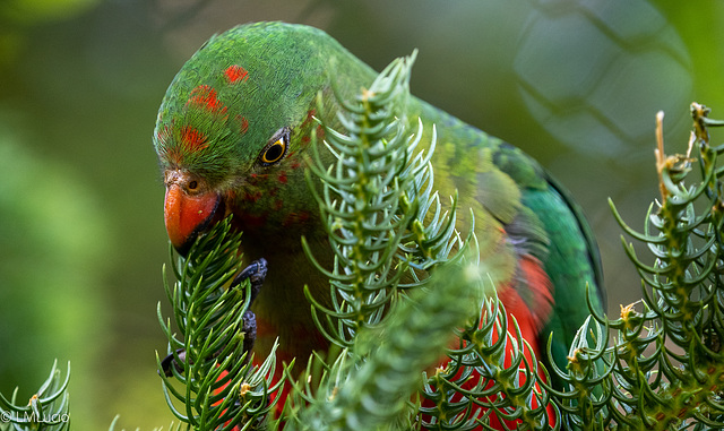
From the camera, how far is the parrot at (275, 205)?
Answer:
Around 30.4 cm.
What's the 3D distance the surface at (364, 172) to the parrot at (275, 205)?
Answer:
The distance is about 11.4 cm.
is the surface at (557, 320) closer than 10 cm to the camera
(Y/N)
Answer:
N
